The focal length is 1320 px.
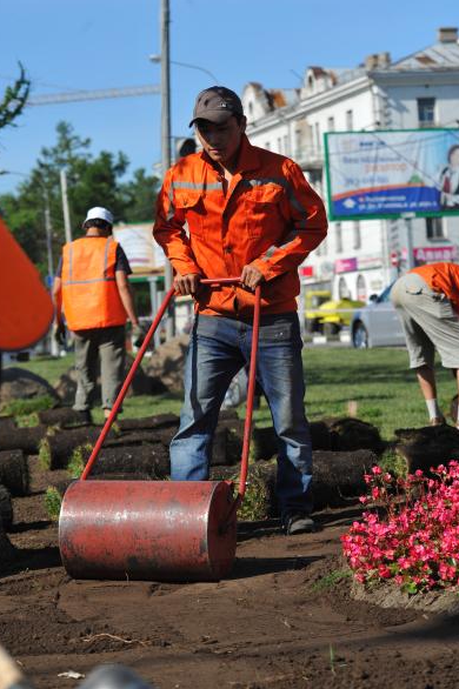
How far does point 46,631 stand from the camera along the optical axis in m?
4.53

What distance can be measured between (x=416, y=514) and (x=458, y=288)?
16.9 feet

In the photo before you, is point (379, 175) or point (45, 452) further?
point (379, 175)

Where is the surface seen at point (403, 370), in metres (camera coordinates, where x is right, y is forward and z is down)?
(2.73, 20.72, 0.42)

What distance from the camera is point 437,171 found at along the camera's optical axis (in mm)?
37990

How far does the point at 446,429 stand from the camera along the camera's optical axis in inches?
313

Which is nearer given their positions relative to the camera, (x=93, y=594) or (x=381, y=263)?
(x=93, y=594)

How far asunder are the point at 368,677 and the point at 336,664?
0.17m

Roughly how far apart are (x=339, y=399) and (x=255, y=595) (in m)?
9.61

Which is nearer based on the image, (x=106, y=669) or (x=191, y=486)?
(x=106, y=669)

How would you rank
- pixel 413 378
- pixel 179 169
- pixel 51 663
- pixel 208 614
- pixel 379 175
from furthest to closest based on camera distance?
pixel 379 175
pixel 413 378
pixel 179 169
pixel 208 614
pixel 51 663

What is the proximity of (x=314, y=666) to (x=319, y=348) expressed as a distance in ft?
101

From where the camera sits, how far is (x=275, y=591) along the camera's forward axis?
5.17 meters

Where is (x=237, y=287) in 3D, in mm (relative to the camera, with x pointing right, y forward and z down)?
(36, 6267, -272)

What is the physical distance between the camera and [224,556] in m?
5.44

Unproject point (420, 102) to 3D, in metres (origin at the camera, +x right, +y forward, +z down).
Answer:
(9.77, 67.29, -12.35)

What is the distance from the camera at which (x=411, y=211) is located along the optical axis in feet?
125

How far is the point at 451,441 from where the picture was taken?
7.72 m

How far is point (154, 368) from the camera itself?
1901 centimetres

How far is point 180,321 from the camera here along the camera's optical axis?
231ft

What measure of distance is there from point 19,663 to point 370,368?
1809cm

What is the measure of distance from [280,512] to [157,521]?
159cm

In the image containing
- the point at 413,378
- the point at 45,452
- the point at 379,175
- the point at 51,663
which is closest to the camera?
the point at 51,663
